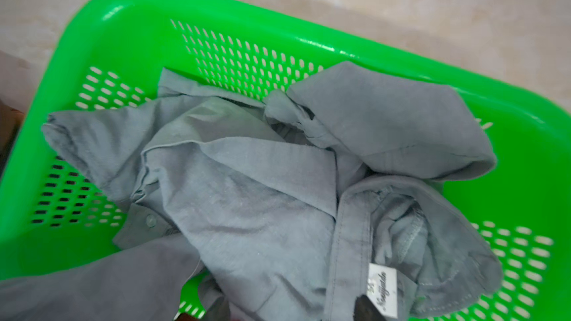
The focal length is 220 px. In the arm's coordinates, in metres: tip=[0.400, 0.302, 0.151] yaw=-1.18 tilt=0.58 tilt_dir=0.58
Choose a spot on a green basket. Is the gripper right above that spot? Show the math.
Green basket: pixel (537, 207)
Spot straight below the gripper: (300, 259)
Error right in the image ≈ 0.157 m
Error up in the image ≈ 0.040 m
Image right, in the arm's axes = (cos(yaw), sin(yaw)) = (cos(-1.18), sin(-1.18)) = (0.381, -0.925)
Image up, in the arm's axes = (-sin(yaw), cos(yaw)) = (0.925, 0.381)
Move = error right × image right + error up × image up = 0.157 × (0.381, -0.925) + 0.040 × (0.925, 0.381) = (0.097, -0.130) m
Target = tip + move = (0.400, 0.302) + (0.097, -0.130) = (0.497, 0.172) m
Distance to move = √(0.097² + (-0.130)²) = 0.162 m
Lined up (within 0.02 m)? 0.162 ≥ 0.02, so no
